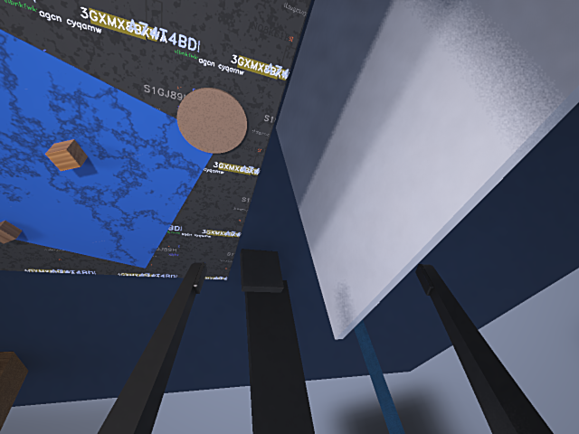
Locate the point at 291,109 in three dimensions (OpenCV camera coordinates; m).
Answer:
(0.010, -0.457, 1.170)

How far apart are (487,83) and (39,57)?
21.25 inches

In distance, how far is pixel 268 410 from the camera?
163.6cm

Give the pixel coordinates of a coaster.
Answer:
(212, 120)

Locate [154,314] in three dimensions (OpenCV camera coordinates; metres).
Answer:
(-1.187, 0.853, 2.411)

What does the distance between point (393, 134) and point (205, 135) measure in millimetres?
352

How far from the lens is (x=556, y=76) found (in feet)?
0.96

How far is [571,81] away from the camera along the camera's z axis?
0.918 ft

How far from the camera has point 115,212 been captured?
46.1cm

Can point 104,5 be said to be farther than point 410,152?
No

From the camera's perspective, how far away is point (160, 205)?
466mm

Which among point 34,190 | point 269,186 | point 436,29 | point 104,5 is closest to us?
point 104,5

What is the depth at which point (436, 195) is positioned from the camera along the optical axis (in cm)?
41.9

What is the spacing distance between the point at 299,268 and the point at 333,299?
5.377 ft

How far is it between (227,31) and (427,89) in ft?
1.10

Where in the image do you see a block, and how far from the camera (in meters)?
(67, 155), 0.353 meters

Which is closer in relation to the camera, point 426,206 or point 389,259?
point 426,206

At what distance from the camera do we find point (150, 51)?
1.034 ft

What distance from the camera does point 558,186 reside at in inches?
82.92
